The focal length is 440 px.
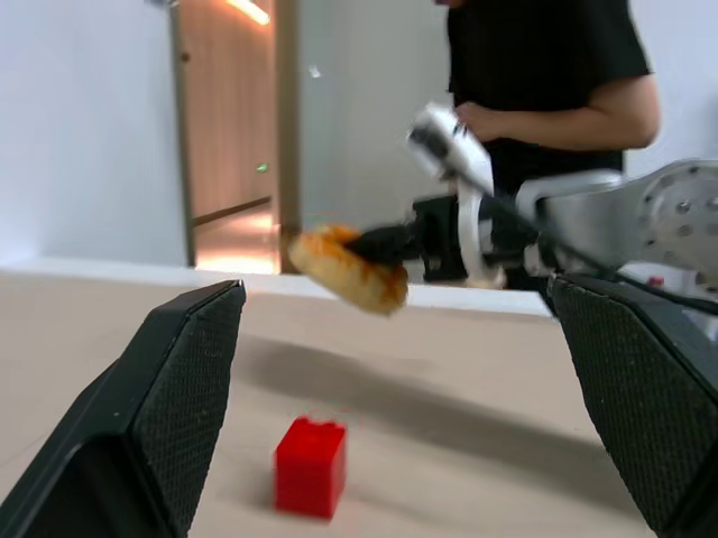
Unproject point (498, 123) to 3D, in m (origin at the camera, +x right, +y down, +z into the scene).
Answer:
(0.277, -0.294, 0.877)

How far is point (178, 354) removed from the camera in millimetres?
68

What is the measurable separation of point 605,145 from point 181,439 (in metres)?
0.958

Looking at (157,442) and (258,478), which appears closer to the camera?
(157,442)

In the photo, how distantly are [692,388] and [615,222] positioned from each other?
0.232 metres

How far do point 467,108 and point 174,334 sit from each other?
938mm

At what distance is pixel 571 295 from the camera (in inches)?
3.60

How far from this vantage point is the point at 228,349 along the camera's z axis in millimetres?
91

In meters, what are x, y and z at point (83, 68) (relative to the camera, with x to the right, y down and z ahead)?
(-0.520, -0.383, 0.824)

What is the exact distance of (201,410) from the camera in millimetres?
75

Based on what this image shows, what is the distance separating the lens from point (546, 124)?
85.3cm

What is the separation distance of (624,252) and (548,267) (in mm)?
44

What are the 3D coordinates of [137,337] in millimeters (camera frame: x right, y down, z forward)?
(-35, 11, 70)

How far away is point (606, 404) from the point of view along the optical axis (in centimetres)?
7.9

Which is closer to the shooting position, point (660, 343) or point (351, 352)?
point (660, 343)

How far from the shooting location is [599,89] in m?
0.816

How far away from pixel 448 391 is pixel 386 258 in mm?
116

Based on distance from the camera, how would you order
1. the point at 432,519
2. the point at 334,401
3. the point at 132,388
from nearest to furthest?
1. the point at 132,388
2. the point at 432,519
3. the point at 334,401

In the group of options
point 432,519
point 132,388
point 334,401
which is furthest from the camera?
point 334,401

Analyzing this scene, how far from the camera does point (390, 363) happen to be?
389 millimetres

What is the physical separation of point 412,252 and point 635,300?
0.250 metres

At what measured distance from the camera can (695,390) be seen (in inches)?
2.37
